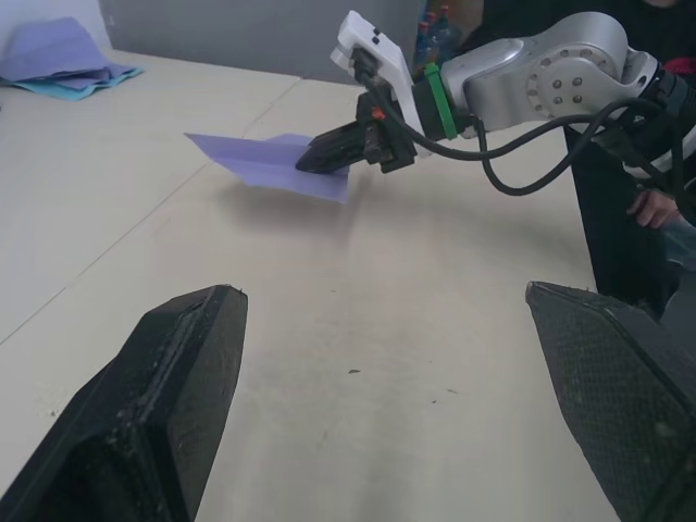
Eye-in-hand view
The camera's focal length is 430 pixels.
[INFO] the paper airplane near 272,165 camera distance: 0.345 m
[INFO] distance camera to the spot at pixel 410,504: 0.208 m
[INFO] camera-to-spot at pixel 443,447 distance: 0.232 m
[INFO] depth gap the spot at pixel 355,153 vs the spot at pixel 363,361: 0.064 m
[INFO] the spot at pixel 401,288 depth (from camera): 0.323 m
